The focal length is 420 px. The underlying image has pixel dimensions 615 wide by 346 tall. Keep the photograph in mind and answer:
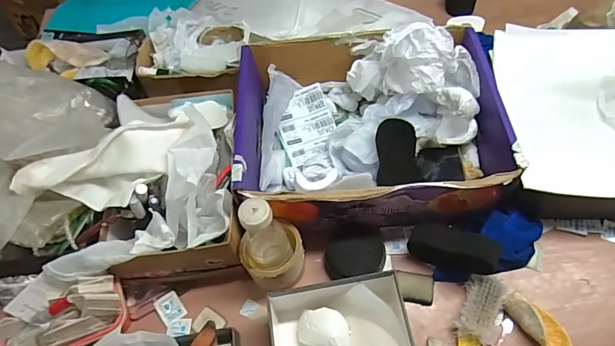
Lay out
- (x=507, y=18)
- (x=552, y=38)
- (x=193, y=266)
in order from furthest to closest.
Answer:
(x=507, y=18)
(x=552, y=38)
(x=193, y=266)

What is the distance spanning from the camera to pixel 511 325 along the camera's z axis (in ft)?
1.876

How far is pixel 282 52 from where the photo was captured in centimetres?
75.5

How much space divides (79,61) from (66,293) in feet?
1.580

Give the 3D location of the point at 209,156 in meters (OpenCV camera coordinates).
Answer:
(-0.143, -0.024, 0.623)

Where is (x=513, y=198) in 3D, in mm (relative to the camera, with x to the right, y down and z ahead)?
(307, 38, 601)

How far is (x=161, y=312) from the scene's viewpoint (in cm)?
63.6

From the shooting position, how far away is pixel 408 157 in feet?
2.100

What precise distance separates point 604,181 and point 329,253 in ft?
1.530

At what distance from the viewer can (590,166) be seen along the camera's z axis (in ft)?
2.228

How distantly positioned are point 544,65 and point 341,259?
52.7cm

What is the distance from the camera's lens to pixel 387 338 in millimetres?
540

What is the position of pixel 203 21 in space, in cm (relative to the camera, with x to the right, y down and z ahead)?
(-20.3, -29.6, 84.1)

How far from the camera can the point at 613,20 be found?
2.540 ft

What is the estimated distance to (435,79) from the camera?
24.94 inches

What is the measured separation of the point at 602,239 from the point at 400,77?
0.411 meters

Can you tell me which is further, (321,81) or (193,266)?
(321,81)

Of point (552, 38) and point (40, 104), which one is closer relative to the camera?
point (40, 104)

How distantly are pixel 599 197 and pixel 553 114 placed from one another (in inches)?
7.06

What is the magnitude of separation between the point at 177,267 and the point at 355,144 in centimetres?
33.3

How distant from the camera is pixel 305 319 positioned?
58.4 centimetres

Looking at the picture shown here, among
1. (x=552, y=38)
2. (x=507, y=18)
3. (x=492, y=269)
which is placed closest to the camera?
(x=492, y=269)

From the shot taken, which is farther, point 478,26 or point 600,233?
point 478,26
